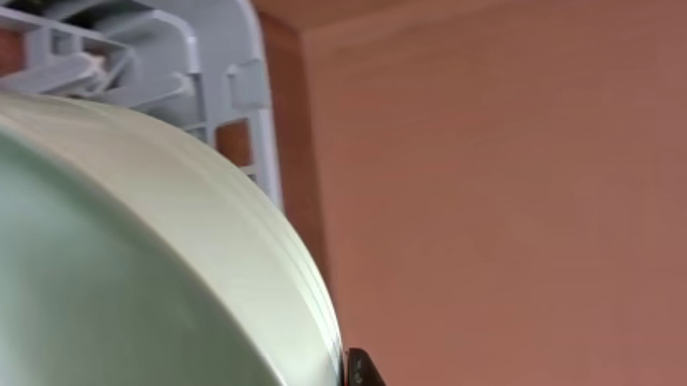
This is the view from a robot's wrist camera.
Relative to the camera, the bowl at (55, 277) sits at a depth of 12.7 centimetres.
Measured from the camera, the farther of pixel (306, 42) and pixel (607, 255) is pixel (306, 42).
The estimated depth of pixel (551, 197) from the camera is 44.9 centimetres.
